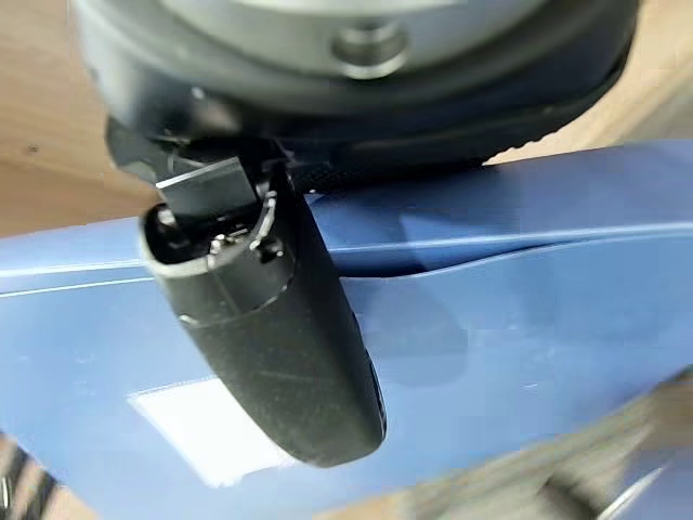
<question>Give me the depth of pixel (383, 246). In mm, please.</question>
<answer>91</answer>
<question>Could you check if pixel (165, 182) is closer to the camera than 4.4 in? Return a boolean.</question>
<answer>True</answer>
